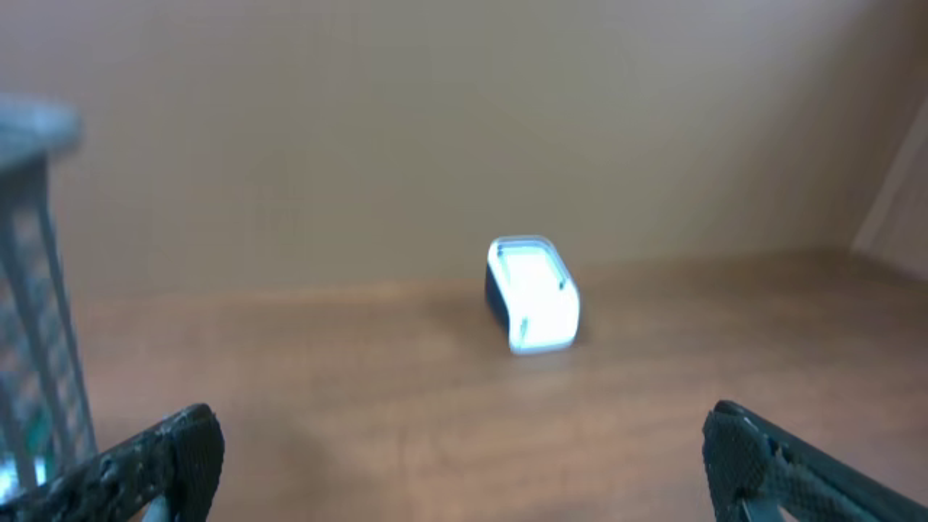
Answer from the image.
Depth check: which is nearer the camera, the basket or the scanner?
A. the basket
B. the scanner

A.

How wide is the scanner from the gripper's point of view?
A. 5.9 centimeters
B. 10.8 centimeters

B.

